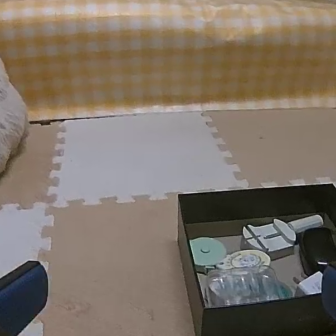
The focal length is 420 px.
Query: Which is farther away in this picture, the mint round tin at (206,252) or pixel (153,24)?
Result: pixel (153,24)
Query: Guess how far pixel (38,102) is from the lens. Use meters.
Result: about 0.807 m
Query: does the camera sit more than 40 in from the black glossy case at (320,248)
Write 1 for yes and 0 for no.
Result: 0
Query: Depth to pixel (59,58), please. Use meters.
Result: about 0.744 m
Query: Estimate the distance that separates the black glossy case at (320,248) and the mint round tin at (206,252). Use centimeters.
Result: about 13.0 cm
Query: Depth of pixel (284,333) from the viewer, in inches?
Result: about 14.1 in
